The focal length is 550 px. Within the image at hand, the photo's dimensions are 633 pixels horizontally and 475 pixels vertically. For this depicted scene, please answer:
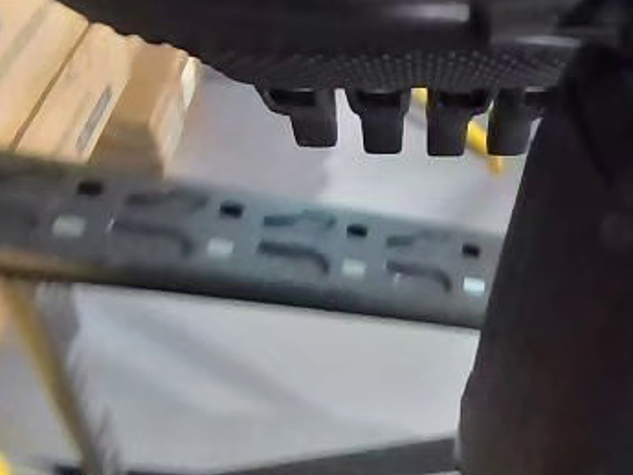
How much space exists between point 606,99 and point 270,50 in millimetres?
35

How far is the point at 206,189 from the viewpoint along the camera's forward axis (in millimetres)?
254

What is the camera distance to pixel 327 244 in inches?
9.69

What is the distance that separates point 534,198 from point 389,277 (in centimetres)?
18.6

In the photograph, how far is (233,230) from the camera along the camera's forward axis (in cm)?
24.4

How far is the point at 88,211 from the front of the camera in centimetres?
23.8

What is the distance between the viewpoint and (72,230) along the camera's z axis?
232mm

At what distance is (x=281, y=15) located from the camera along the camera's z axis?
5.2 centimetres

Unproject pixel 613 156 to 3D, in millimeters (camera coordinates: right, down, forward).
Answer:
(27, -7, 47)

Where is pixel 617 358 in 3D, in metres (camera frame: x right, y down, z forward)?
(0.028, 0.012, 0.048)

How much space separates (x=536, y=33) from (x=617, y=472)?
0.045 meters

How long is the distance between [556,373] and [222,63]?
5.2 centimetres

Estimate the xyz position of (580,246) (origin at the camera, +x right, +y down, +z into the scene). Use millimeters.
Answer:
(26, 1, 50)

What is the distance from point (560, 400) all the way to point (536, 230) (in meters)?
0.018

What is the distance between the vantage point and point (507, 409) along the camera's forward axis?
62 millimetres

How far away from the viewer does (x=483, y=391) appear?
0.067 metres

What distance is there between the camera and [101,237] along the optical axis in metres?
0.232
